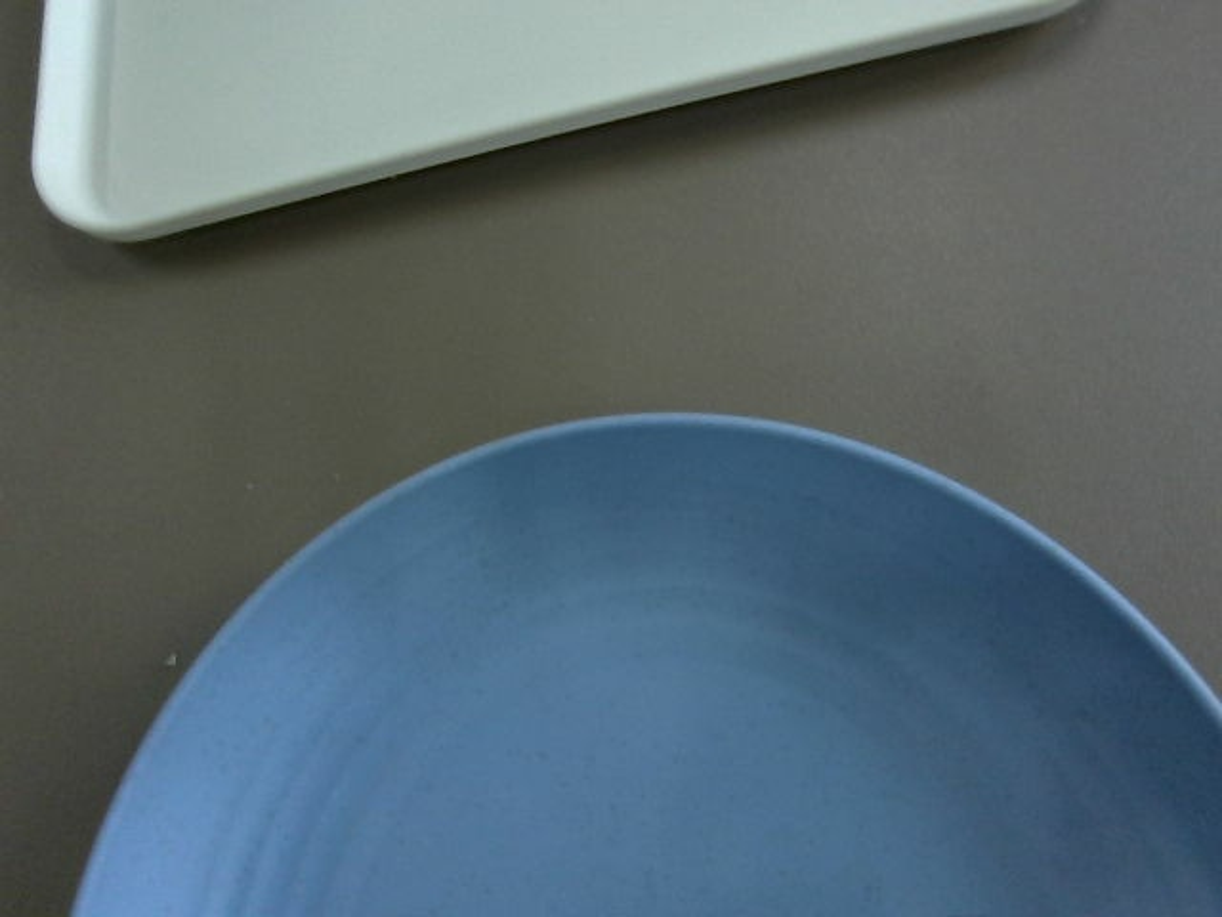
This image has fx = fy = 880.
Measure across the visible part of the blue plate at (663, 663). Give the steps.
Real span: about 18.6 cm
Edge pixels: (195, 665), (1186, 665)
Apparent span = 1186 - 195 = 991 px
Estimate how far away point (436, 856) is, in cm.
18.7
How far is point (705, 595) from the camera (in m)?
0.19
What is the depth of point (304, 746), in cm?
18.8
